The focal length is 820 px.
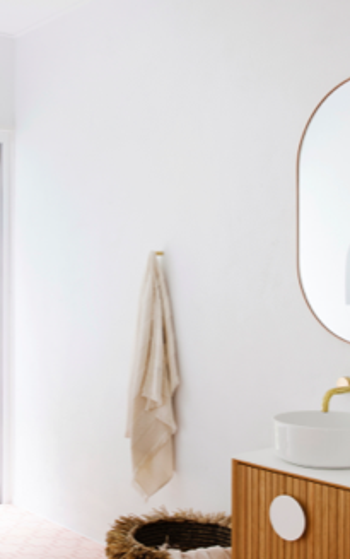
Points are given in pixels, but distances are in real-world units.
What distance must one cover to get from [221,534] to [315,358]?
83cm

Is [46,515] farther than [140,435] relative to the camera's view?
Yes

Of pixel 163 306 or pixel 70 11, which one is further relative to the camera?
pixel 70 11

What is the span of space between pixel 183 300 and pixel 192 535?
101cm

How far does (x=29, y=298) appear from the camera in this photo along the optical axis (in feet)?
15.6

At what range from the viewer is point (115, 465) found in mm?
4074

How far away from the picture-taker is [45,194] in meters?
4.60

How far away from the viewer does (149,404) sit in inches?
143

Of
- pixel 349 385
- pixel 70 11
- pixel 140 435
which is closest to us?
pixel 349 385

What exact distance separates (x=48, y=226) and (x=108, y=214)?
600mm

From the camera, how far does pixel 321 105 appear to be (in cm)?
304

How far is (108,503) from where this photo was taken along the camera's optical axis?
4.11m

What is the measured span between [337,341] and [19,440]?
249cm

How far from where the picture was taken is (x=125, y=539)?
305cm

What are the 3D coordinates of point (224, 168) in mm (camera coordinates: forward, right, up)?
(3450, 202, 457)

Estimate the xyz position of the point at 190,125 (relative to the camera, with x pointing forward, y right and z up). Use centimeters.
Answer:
(362, 6, 67)

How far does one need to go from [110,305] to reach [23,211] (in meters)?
1.06

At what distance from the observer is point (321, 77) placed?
3.07 meters

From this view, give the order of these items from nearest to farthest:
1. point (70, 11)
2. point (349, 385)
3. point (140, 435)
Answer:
point (349, 385) < point (140, 435) < point (70, 11)

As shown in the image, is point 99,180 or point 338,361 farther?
point 99,180

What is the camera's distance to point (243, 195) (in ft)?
11.0

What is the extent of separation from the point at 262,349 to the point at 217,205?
0.64 metres

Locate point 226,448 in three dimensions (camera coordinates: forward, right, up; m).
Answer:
(3.44, 0.21, -0.71)
